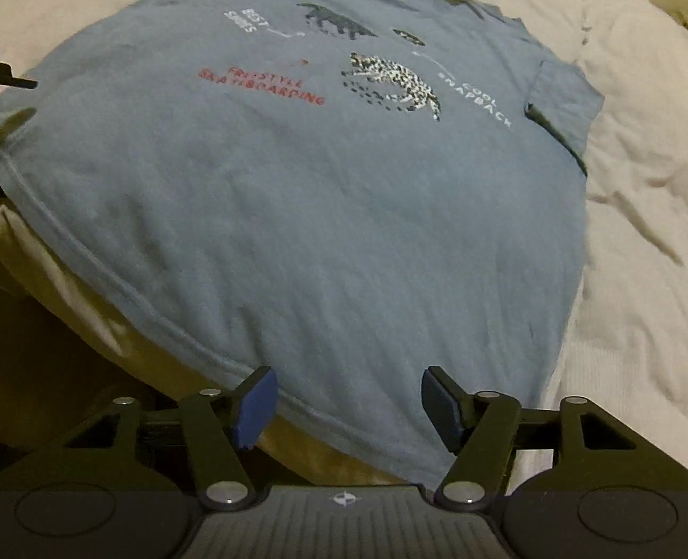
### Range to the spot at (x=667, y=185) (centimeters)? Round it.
35 centimeters.

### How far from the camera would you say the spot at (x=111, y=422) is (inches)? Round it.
3 inches.

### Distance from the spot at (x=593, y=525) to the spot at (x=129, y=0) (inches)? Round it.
19 inches.

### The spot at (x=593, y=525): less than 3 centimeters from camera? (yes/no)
No.

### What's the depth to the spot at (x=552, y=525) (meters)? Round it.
0.04 meters.

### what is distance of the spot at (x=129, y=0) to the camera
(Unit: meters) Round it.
0.28 meters.

